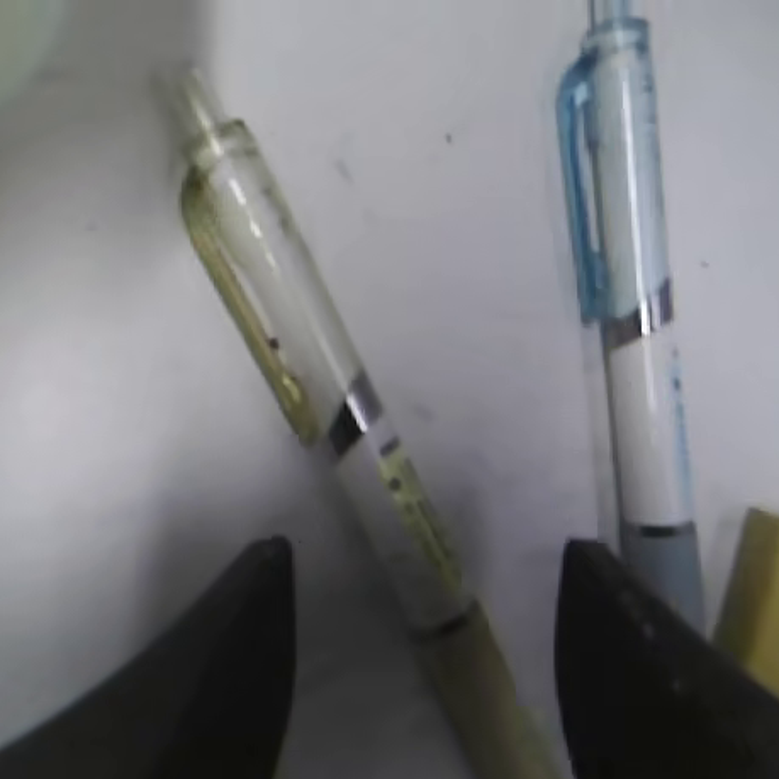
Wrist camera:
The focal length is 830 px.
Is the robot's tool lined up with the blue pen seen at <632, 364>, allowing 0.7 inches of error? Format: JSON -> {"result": false}
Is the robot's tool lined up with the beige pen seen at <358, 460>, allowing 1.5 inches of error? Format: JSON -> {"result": true}
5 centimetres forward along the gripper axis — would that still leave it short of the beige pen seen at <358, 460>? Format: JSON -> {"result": false}
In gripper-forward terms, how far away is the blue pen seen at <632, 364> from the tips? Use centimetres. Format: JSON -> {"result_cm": 4.1}
